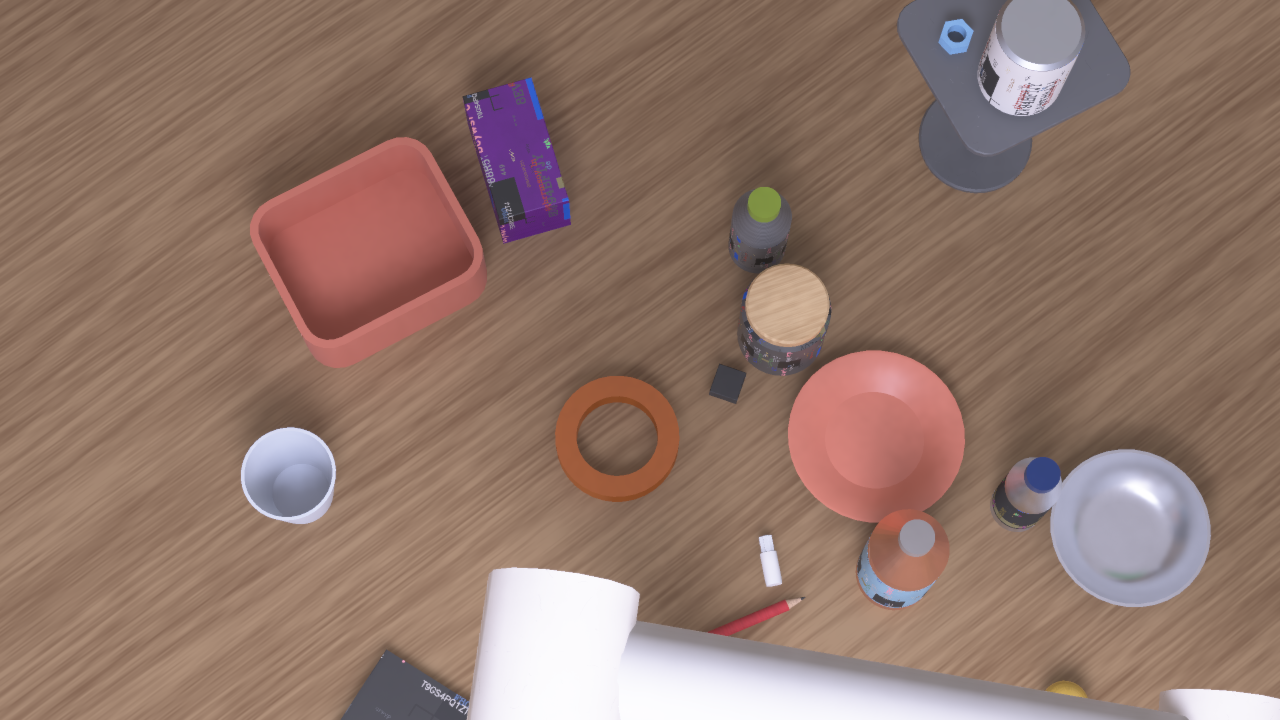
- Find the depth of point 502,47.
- approx. 7.3 feet
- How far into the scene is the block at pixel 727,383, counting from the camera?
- approx. 6.9 feet
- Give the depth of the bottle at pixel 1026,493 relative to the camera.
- approx. 6.5 feet
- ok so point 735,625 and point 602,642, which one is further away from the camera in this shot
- point 735,625
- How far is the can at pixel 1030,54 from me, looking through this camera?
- approx. 6.1 feet
